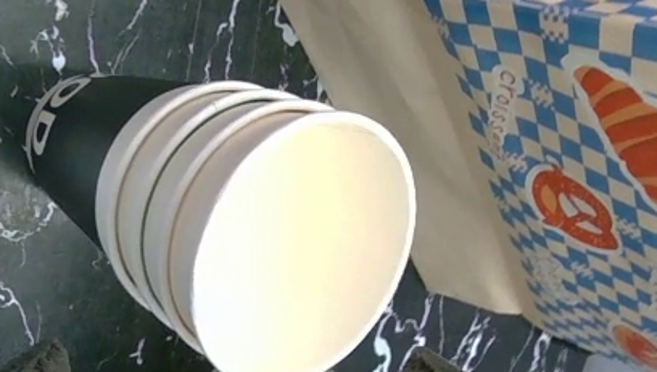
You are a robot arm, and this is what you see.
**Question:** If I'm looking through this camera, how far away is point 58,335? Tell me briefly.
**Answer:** 33.5 cm.

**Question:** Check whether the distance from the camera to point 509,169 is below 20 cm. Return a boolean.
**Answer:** False

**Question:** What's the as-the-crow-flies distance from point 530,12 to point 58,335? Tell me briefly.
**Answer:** roughly 25.8 cm

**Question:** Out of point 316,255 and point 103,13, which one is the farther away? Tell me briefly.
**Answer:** I think point 103,13.

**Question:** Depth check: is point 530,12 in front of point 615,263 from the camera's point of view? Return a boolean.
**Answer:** True

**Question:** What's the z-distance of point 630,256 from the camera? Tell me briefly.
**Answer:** Its depth is about 32.6 cm.

